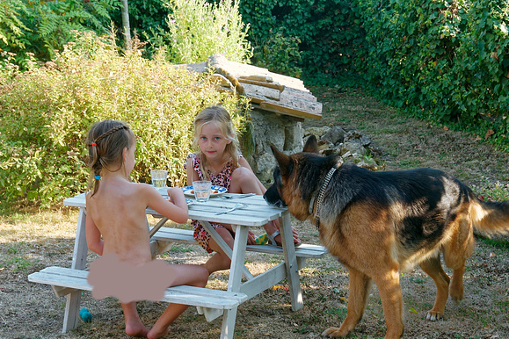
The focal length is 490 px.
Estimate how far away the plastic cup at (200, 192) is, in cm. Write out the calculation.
Opposite edges: (202, 180), (202, 202)
Physical size ≈ 15.8 cm
Apparent size = 202 - 180 = 22 px
Depth = focal length × physical size / apparent size = 490 × 15.8 / 22 = 351.9 cm
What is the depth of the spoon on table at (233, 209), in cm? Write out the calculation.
Opposite edges: (215, 214), (244, 204)
Physical size ≈ 22.0 cm
Apparent size = √((244 - 215)² + (214 - 204)²) = 31 px
Depth = focal length × physical size / apparent size = 490 × 22.0 / 31 = 347.7 cm
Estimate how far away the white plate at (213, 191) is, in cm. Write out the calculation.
Opposite edges: (183, 191), (227, 190)
Physical size ≈ 34.5 cm
Apparent size = √((227 - 183)² + (191 - 190)²) = 44 px
Depth = focal length × physical size / apparent size = 490 × 34.5 / 44 = 384.2 cm
